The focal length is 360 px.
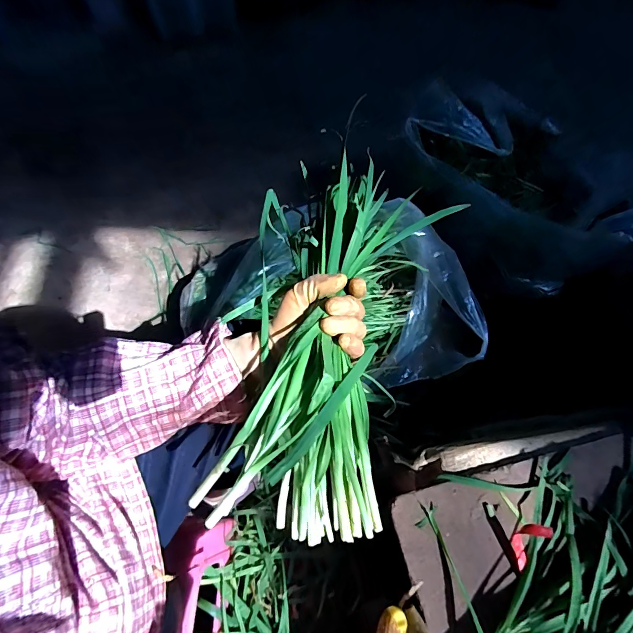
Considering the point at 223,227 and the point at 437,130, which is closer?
the point at 437,130

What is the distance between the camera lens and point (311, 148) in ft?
4.50

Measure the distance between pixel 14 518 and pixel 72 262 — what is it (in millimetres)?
985

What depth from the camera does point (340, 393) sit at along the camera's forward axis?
0.30m

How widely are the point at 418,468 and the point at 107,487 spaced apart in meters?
0.36

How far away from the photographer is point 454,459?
450mm

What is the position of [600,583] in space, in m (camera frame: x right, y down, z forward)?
(0.277, 0.260, 0.348)

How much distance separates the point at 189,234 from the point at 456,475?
99.2 centimetres

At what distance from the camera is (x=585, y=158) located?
84.3 cm

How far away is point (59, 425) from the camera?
11.93 inches

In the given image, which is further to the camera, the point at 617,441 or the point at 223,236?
the point at 223,236

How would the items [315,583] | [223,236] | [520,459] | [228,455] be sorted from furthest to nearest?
1. [223,236]
2. [315,583]
3. [520,459]
4. [228,455]

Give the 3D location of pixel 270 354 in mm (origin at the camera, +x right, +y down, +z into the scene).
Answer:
(-45, 38, 353)

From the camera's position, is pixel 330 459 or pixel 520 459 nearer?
pixel 330 459

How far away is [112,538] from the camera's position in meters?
0.33

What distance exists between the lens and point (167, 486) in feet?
1.27

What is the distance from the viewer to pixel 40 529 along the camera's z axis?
0.831 ft

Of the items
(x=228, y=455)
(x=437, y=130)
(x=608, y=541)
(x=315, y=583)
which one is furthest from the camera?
(x=437, y=130)

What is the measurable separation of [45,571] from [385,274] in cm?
62.5

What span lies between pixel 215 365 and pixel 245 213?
0.90 m

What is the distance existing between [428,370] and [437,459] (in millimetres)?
296

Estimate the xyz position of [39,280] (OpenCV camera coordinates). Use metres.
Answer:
(-0.793, -0.103, 1.021)

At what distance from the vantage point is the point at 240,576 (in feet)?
1.98
